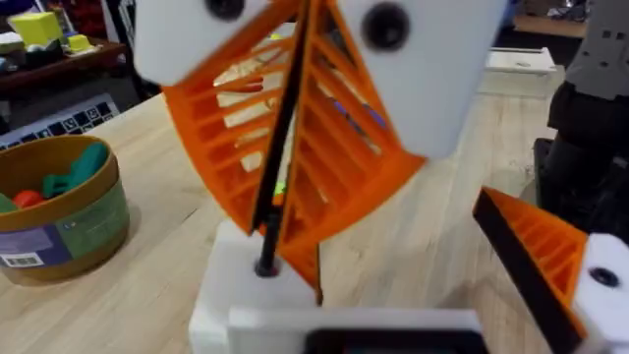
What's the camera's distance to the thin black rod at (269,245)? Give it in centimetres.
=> 14.2cm
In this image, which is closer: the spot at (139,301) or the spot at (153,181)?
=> the spot at (139,301)
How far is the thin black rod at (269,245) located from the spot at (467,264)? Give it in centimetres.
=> 28.7cm
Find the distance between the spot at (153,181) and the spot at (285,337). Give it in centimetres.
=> 46.2cm
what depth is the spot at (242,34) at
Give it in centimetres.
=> 10.2cm
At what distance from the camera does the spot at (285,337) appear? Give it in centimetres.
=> 8.9cm
